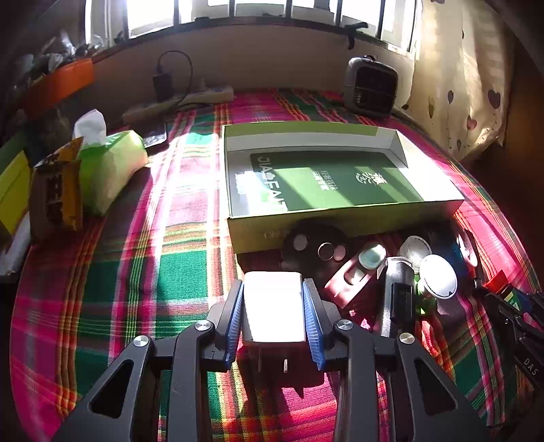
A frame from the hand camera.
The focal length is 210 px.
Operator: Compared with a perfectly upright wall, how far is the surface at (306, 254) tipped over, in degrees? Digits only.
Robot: 55
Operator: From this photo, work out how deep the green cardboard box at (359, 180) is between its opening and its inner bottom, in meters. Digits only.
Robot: 0.033
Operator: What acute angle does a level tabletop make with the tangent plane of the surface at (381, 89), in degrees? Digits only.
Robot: 84
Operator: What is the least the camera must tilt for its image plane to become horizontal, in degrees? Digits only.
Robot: 42
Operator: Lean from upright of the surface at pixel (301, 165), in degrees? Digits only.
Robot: 90
